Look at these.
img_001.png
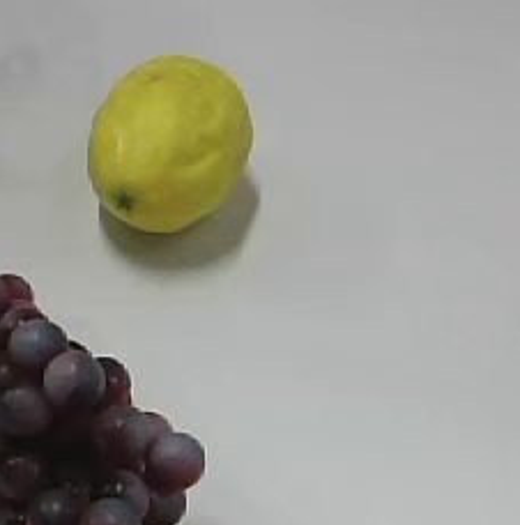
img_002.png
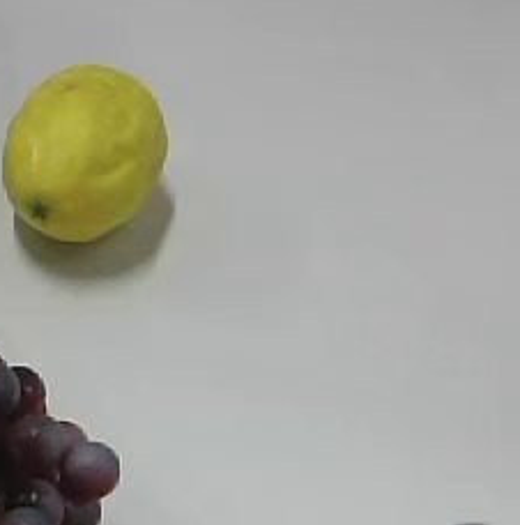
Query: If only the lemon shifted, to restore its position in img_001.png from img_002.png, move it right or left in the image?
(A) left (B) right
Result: (B)
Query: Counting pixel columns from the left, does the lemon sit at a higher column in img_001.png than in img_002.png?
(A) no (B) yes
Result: (B)
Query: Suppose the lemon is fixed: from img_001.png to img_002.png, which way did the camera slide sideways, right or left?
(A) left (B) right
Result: (B)
